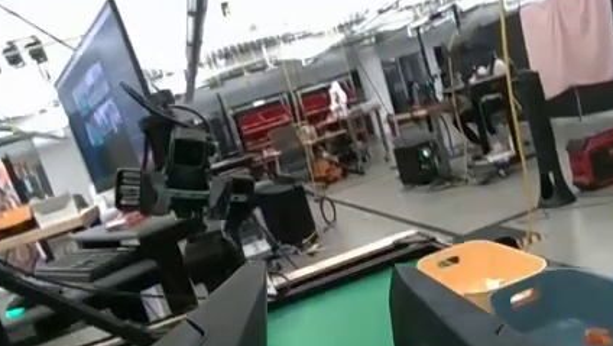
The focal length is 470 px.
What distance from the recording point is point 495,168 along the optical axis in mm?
4195

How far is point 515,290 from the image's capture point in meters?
0.515

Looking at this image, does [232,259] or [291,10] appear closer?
[232,259]

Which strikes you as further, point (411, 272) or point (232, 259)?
point (232, 259)

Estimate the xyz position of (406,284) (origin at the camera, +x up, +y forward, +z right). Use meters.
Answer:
(-0.022, 0.093, 0.020)

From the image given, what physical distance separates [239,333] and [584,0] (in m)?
5.049

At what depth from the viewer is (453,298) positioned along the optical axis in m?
0.084

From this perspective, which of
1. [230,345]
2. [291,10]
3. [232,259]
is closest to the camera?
[230,345]

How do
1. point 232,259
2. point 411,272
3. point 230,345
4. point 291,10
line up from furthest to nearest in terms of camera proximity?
1. point 291,10
2. point 232,259
3. point 411,272
4. point 230,345

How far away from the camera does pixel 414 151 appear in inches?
182.74

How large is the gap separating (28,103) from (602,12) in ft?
17.219

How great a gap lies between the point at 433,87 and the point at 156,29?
2920 mm

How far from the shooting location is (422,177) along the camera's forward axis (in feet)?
15.302

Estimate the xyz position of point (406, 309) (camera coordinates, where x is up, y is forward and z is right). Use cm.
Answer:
(-2.6, 9.0, 1.9)

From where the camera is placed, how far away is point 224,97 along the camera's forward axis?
509.7 cm

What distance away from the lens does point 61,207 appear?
291.5 centimetres

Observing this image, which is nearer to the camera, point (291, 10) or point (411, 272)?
point (411, 272)

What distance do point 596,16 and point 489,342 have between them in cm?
502.7

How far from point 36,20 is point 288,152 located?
271.4 centimetres

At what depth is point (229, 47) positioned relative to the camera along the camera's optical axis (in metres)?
5.081

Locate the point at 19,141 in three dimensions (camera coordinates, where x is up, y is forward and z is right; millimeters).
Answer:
(298, 4299, -2699)

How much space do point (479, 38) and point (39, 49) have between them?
418.7 cm

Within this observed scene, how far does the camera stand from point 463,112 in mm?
4781
